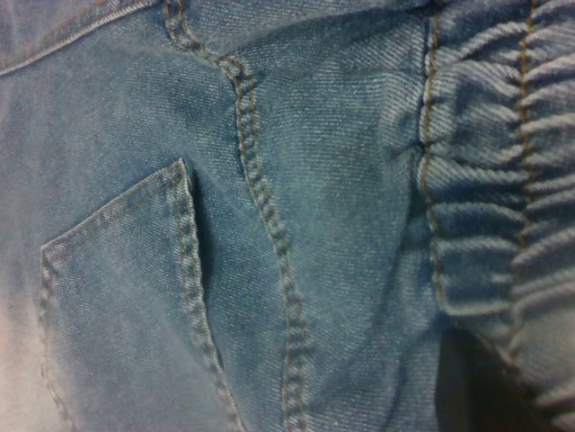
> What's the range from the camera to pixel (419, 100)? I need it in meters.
0.131m
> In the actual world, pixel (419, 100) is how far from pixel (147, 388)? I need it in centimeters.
15.6cm
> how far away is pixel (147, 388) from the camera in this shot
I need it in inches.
8.6in
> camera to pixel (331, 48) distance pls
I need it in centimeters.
15.3cm
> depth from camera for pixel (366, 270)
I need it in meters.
0.147m
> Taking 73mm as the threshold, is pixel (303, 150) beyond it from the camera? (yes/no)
yes
